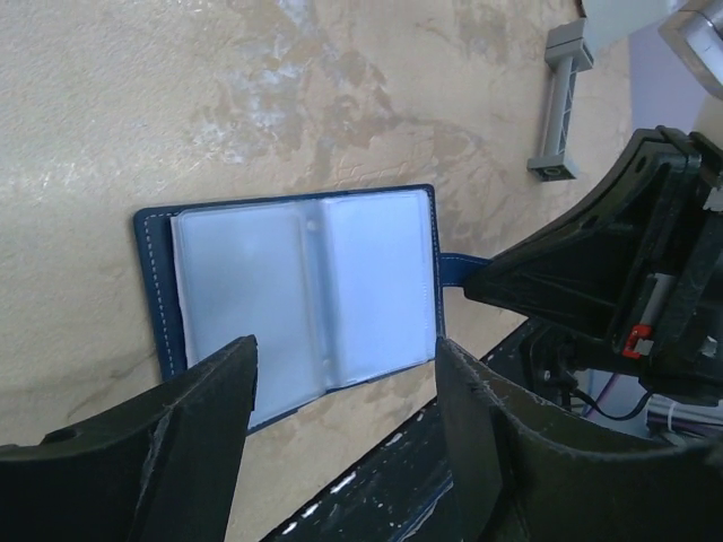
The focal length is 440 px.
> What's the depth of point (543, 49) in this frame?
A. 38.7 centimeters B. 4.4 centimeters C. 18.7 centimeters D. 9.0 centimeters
A
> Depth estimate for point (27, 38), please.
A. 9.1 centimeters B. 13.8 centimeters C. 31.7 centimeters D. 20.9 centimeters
B
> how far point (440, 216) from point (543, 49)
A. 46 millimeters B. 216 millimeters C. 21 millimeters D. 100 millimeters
B
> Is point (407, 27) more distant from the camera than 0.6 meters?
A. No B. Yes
A
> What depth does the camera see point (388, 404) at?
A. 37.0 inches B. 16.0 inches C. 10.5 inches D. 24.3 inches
C
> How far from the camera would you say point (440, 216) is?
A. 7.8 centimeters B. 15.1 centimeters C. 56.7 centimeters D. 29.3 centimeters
D
